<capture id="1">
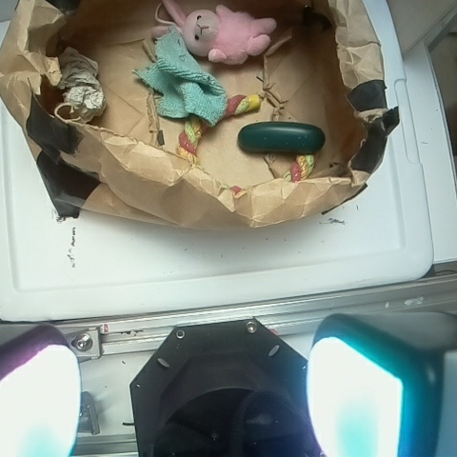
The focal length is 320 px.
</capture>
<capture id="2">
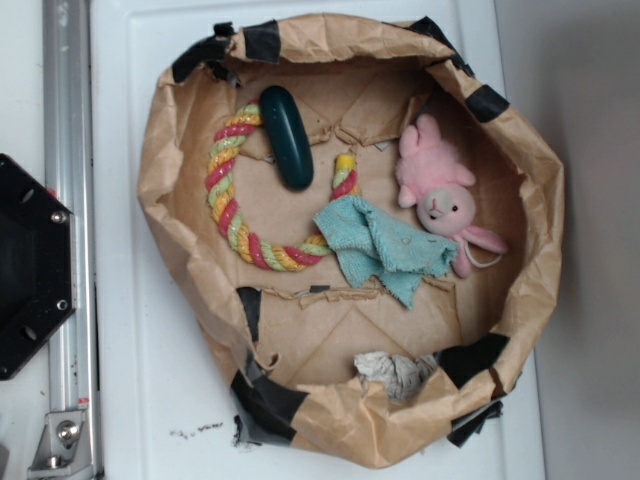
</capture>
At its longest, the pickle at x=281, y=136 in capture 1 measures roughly 7.7 centimetres.
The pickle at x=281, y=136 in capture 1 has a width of 2.7 centimetres.
